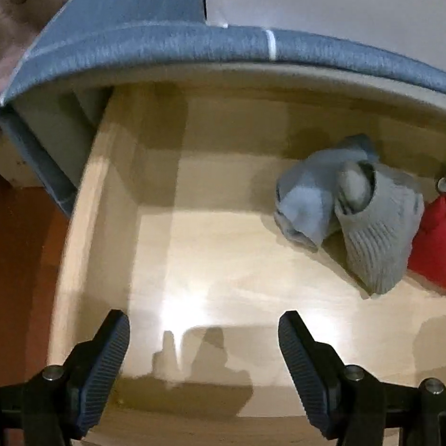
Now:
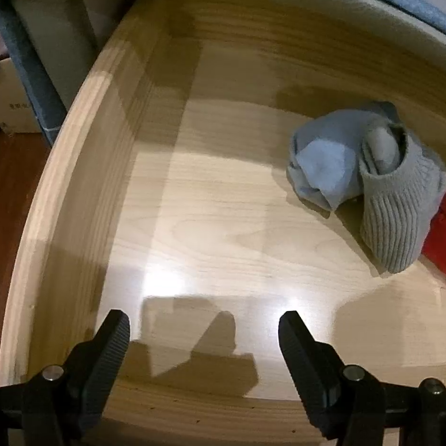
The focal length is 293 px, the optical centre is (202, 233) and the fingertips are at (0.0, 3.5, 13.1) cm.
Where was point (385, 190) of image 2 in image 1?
[360, 226]
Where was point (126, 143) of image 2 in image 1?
[130, 210]
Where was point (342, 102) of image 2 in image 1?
[322, 140]
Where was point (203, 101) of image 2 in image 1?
[194, 158]
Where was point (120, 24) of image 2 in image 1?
[108, 103]
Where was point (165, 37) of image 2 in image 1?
[152, 102]
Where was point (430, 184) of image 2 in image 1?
[405, 209]
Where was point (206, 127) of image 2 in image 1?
[200, 183]
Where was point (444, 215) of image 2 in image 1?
[426, 232]
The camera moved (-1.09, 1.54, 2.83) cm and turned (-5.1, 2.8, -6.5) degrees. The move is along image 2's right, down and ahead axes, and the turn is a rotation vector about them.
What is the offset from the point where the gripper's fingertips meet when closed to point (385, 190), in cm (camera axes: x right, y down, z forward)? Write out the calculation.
Match in image 1: (360, 226)
Lens distortion: too large to triangulate
Depth ≈ 13.6 cm
Right of the camera ≈ 10.0 cm
Down from the camera ≈ -2.3 cm
Offset = (right, down, depth) - fingertips = (10.0, -2.3, 13.6) - (0.0, 3.5, 13.1) = (10.0, -5.8, 0.5) cm
Between the fingers? no
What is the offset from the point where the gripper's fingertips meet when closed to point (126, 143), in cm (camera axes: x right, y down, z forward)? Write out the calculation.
Match in image 1: (130, 210)
Lens distortion: too large to triangulate
Depth ≈ 17.4 cm
Right of the camera ≈ -4.8 cm
Down from the camera ≈ -5.7 cm
Offset = (right, down, depth) - fingertips = (-4.8, -5.7, 17.4) - (0.0, 3.5, 13.1) = (-4.8, -9.2, 4.3) cm
Between the fingers? no
